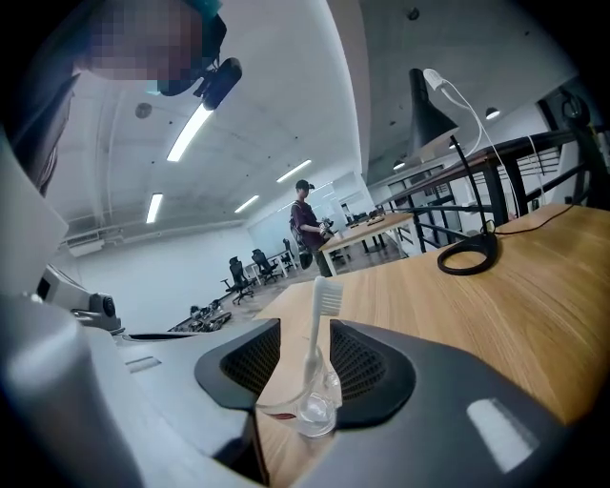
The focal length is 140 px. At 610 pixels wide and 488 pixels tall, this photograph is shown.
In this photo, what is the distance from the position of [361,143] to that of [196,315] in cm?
551.1

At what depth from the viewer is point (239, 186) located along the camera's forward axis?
4.553 metres

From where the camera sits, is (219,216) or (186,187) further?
(219,216)

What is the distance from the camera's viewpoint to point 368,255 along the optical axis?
2.807m

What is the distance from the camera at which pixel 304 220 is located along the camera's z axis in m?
1.966

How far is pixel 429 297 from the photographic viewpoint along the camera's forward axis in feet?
0.701

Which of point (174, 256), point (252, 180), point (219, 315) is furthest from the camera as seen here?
point (252, 180)

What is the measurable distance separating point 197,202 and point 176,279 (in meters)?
2.597

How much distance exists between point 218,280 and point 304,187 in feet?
14.153

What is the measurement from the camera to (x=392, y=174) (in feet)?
14.810

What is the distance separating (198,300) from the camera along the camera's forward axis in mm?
3657

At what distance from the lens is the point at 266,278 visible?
4.572 m

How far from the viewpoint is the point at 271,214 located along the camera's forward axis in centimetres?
519.2

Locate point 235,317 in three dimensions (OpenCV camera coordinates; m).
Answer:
(-1.419, 1.476, 2.601)

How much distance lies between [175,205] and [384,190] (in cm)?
727.6

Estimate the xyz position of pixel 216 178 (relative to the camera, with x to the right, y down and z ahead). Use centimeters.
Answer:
(-253.5, -192.2, 353.3)

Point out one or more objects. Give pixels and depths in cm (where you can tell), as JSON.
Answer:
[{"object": "cup", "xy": [307, 408]}, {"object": "person", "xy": [307, 221], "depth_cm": 199.3}, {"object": "toothbrush", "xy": [315, 325]}]
